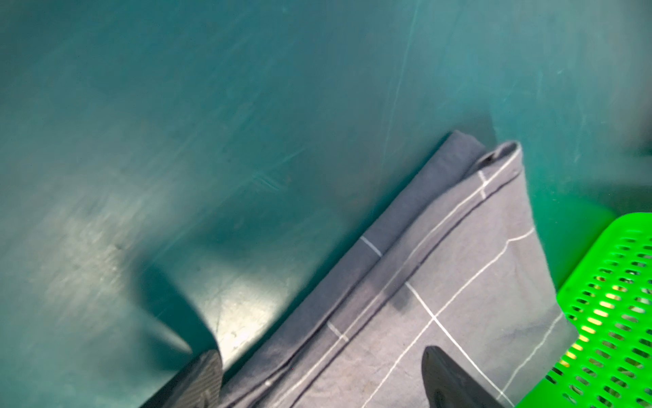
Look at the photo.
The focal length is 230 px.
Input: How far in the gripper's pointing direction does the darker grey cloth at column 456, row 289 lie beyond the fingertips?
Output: around 2.9 cm
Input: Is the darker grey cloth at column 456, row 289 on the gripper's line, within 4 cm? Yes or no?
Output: no
